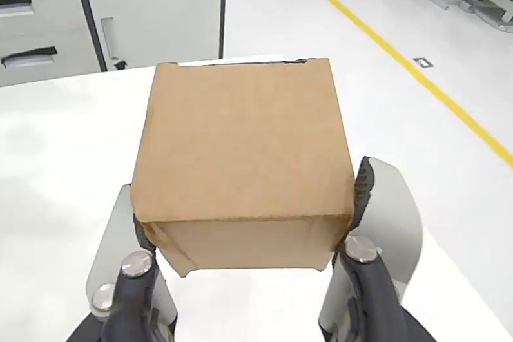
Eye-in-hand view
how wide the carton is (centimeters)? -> roughly 7.3 cm
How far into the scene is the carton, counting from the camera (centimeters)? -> roughly 10.5 cm
